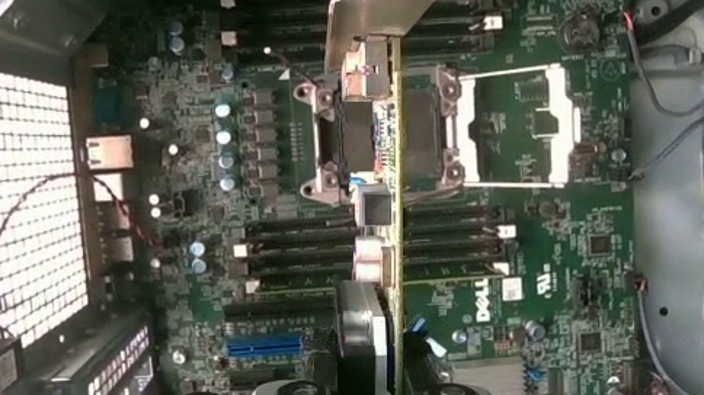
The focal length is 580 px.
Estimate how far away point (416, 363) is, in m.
0.129
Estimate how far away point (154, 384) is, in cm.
33.0
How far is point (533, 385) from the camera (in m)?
0.340
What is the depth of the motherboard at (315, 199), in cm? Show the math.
Physical span ≈ 28.7 cm
Edges: (134, 204), (630, 191)
Span in pixels = √((630 - 134)² + (204 - 191)²) = 496 px
Depth = focal length × physical span / span in pixels = 580 × 28.7 / 496 = 33.6 cm
